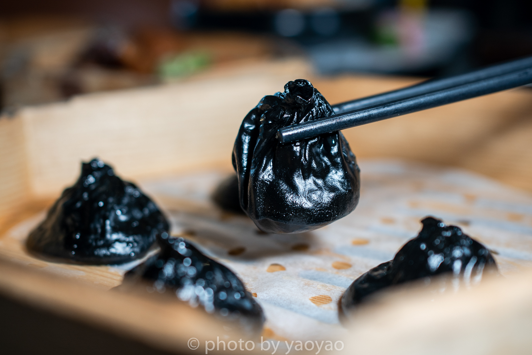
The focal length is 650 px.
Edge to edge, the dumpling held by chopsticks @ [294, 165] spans 1.6 inches.
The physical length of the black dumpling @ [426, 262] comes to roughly 2.0 inches.
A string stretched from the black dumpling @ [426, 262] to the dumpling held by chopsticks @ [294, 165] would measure 2.2 inches.
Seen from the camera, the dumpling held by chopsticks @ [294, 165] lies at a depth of 9.1 inches.
